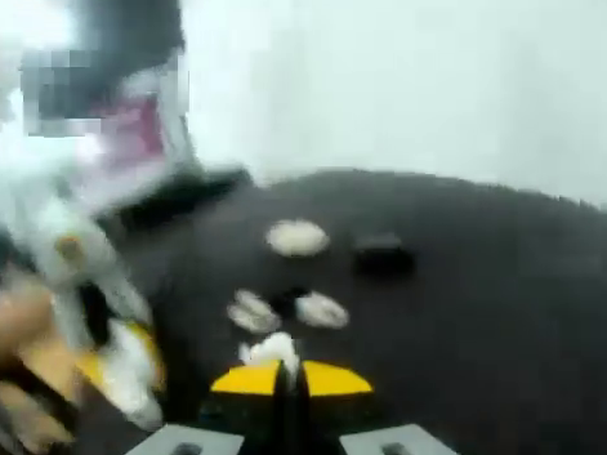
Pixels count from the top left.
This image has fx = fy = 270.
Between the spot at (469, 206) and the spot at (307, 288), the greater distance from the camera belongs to the spot at (469, 206).
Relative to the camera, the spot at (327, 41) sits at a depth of 61.8 centimetres.
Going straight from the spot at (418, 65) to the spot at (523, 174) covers 30.4 centimetres.
